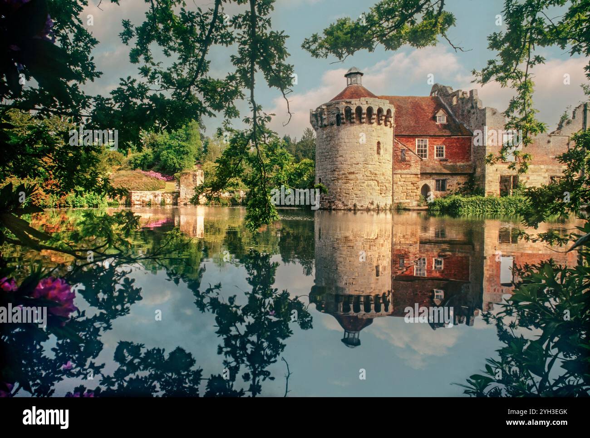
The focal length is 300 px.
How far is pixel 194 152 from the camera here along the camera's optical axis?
16.7 meters

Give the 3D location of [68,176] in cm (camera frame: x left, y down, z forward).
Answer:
(224, -42, 297)

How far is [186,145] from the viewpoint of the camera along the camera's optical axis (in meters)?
16.1

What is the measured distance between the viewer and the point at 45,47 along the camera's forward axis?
1.20 meters

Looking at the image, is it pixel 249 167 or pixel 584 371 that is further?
pixel 249 167

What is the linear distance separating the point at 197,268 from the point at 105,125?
1920 millimetres

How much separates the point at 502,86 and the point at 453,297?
3465 millimetres

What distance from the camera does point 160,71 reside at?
4.11 metres

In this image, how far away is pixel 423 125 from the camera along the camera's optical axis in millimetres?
23625

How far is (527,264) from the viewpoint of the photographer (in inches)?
167

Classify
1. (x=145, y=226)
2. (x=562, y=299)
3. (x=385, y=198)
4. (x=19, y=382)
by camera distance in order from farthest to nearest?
(x=385, y=198) > (x=145, y=226) > (x=562, y=299) > (x=19, y=382)

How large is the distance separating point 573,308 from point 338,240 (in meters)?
4.59

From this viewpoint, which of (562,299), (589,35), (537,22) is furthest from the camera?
(537,22)

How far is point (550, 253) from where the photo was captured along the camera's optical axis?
5.20m

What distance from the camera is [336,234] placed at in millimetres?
7777

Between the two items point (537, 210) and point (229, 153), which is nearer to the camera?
point (537, 210)

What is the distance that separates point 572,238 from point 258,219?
367cm

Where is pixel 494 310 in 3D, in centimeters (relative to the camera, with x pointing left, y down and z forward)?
(-176, 81, 266)

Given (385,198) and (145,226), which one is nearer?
(145,226)

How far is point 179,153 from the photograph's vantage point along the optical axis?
16266 millimetres

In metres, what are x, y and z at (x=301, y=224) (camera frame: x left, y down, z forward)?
(-0.22, 0.18, 9.86)

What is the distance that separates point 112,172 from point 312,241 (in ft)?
30.1

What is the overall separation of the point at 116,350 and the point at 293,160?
336 cm
